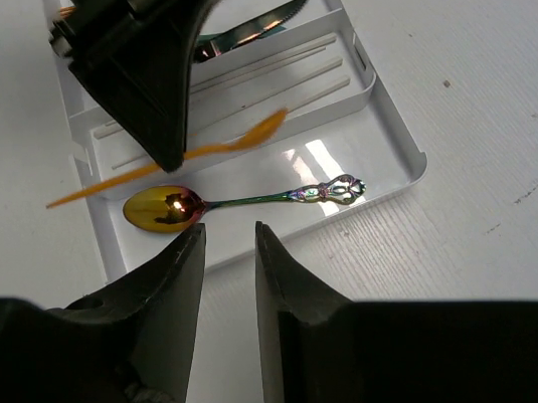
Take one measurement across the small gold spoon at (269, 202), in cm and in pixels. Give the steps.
Physical span: about 19.8 cm
Opposite edges: (124, 212), (359, 196)
Apparent span = sqrt((359 - 124)^2 + (212 - 196)^2) = 236 px
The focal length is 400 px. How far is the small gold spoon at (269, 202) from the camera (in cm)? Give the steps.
Distance from the camera = focal length * physical span / apparent span = 400 * 19.8 / 236 = 33.6 cm
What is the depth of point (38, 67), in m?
0.42
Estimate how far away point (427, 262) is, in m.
0.31
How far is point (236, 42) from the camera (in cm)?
37.3
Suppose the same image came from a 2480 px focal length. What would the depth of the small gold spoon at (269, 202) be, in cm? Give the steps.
Distance from the camera = focal length * physical span / apparent span = 2480 * 19.8 / 236 = 208.1 cm
